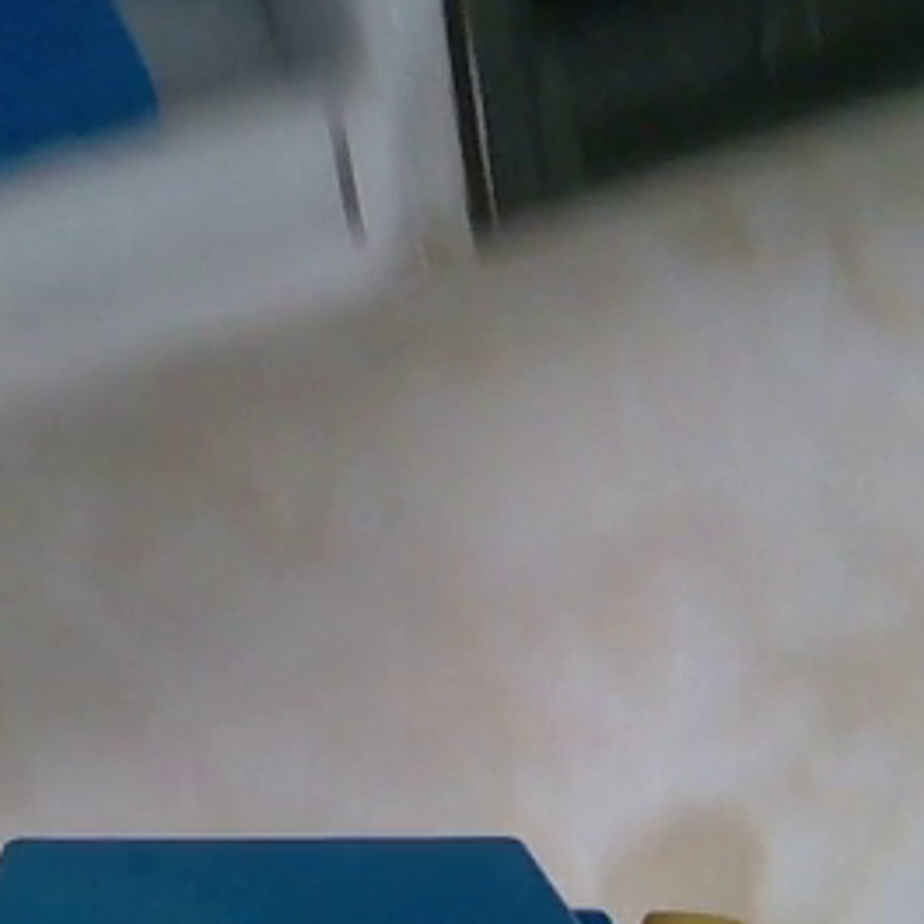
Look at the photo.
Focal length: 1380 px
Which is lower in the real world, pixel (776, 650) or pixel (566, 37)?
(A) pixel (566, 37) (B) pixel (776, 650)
(B)
